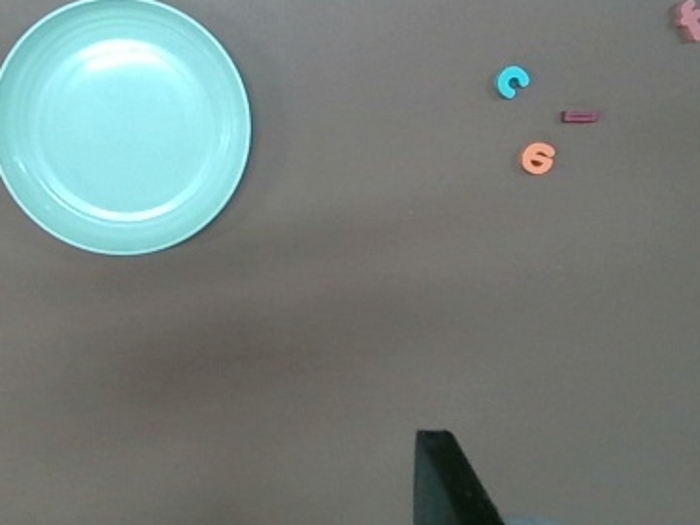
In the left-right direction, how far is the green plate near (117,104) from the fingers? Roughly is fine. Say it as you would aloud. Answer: Left by four inches
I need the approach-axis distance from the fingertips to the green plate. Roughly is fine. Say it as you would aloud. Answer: Sixteen inches
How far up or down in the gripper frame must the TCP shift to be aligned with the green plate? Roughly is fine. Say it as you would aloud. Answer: Up by three inches
